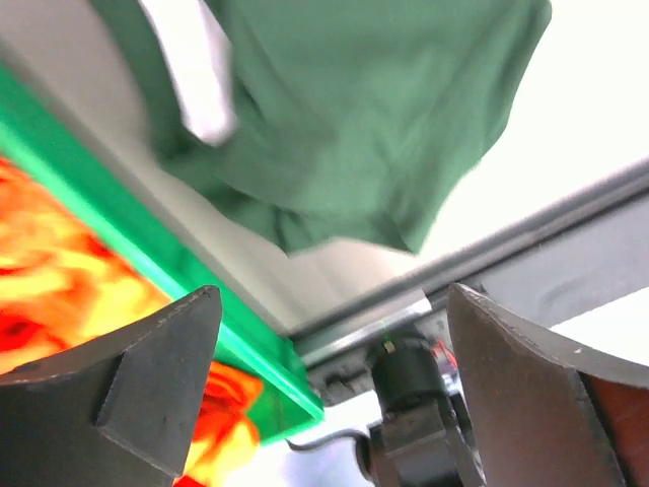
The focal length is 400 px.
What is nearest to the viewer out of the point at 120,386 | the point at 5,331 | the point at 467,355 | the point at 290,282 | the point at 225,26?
the point at 120,386

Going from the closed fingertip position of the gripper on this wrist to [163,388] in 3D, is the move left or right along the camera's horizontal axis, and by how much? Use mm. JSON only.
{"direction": "left", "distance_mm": 43}

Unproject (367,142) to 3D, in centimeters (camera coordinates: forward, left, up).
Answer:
(22.1, -2.1, 5.7)

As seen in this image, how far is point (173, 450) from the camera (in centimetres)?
10.5

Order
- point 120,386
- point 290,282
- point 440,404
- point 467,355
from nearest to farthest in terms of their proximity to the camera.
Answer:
point 120,386
point 467,355
point 440,404
point 290,282

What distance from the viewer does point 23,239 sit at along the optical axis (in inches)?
7.40

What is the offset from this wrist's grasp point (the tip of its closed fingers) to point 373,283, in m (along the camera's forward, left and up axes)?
(0.189, -0.037, -0.014)

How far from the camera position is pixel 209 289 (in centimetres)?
13.8

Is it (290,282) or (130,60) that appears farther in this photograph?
(290,282)

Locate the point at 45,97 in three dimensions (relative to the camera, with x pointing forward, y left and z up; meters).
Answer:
(0.220, 0.160, 0.082)

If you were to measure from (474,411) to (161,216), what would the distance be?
0.768 feet

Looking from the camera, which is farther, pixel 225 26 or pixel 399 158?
pixel 399 158

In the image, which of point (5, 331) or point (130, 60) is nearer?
point (130, 60)

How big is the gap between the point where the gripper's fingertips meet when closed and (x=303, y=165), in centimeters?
8.9

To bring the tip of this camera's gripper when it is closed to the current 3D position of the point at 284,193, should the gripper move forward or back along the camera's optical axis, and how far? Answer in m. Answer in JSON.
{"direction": "forward", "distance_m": 0.065}

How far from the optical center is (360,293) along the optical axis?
1.128ft

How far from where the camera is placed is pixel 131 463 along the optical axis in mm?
84

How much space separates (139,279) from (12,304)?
0.262 ft

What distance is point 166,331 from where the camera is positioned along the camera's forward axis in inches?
3.99

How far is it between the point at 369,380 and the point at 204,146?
0.928 feet

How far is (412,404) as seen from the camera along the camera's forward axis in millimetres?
326

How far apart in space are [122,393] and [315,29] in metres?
0.175

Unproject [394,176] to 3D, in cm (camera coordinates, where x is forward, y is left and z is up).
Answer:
(24.2, -4.0, 4.2)

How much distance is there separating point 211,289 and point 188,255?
15.4 centimetres

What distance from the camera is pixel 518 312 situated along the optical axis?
383 millimetres

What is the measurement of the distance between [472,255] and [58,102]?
1.017 ft

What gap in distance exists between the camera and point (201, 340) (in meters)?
0.125
